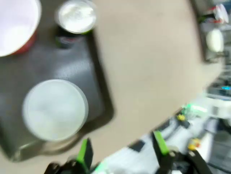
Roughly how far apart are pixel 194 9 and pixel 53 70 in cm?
64.8

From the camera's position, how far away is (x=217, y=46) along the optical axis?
0.490 metres

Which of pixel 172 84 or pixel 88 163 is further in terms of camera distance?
pixel 172 84

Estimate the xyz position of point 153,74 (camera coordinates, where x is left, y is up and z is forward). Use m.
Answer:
(-0.123, 0.046, 0.383)

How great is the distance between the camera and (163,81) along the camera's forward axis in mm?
404

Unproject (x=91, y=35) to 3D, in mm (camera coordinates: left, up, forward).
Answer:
(47, 121, 273)

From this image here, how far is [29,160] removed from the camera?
0.748 ft

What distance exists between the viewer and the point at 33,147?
0.764 ft

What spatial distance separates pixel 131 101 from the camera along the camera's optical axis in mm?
363

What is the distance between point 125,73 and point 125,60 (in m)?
0.036

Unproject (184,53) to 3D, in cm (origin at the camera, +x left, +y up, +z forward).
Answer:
(-27.4, 14.0, 43.7)

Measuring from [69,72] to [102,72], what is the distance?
2.87 inches

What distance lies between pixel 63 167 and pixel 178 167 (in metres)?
0.089

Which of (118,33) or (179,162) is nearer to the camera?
(179,162)

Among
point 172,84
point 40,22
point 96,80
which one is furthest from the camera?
point 172,84

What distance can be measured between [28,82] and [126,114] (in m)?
0.263

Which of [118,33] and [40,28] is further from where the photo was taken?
[118,33]

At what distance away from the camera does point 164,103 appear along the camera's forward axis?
0.420 meters

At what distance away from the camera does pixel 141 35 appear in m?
0.348

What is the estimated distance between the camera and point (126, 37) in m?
0.330

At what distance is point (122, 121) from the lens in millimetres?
361

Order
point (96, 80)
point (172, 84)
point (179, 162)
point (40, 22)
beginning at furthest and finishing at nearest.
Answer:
point (172, 84) → point (96, 80) → point (40, 22) → point (179, 162)

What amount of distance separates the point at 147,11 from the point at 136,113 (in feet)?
1.022
